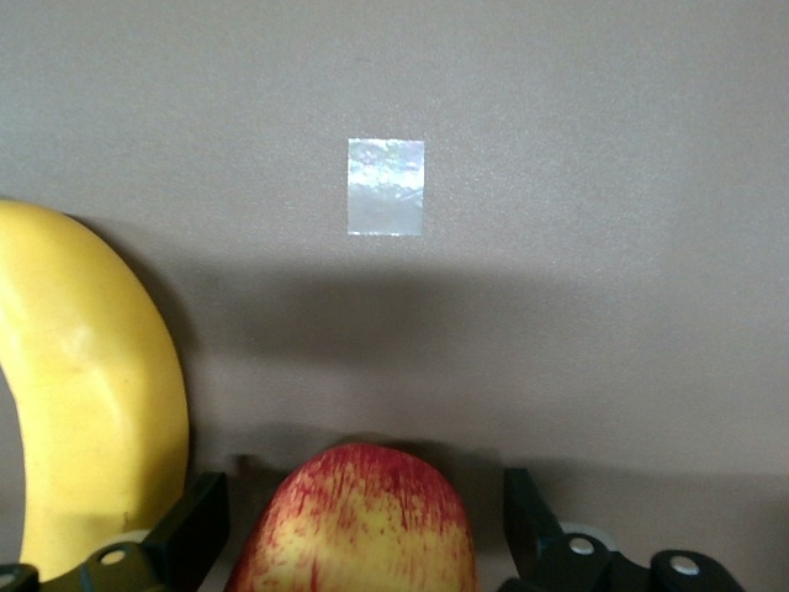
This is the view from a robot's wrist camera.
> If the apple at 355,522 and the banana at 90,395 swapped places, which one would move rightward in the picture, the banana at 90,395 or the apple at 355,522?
The banana
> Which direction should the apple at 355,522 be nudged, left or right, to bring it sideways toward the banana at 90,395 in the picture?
Left
